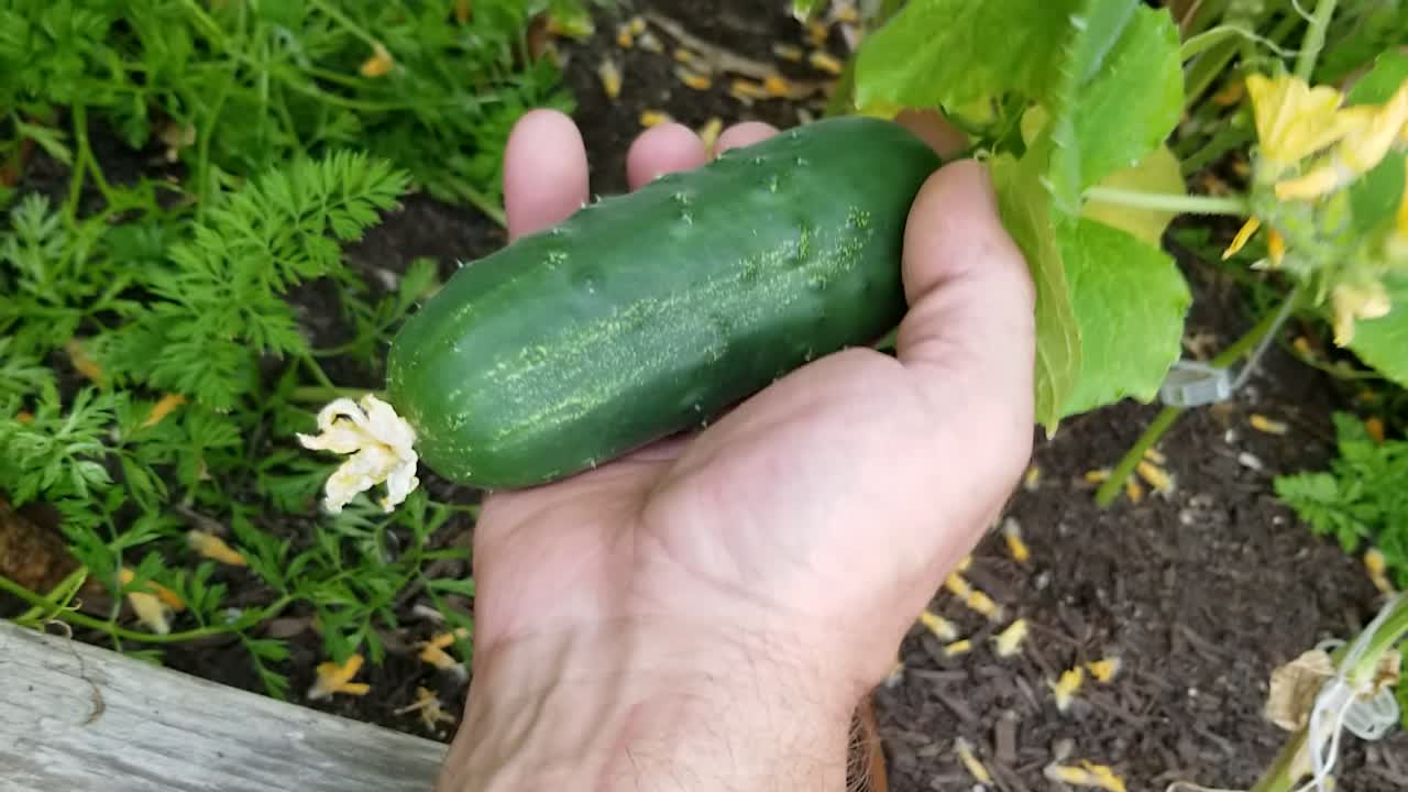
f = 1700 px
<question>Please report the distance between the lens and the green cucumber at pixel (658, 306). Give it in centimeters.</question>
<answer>37.5 cm</answer>
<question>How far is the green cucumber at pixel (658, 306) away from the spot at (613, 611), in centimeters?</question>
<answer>6.9 cm</answer>
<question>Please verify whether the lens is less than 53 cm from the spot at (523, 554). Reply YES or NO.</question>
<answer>YES</answer>
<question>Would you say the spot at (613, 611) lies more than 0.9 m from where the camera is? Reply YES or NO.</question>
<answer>NO</answer>
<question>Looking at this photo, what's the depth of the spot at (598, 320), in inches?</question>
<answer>14.6 in</answer>
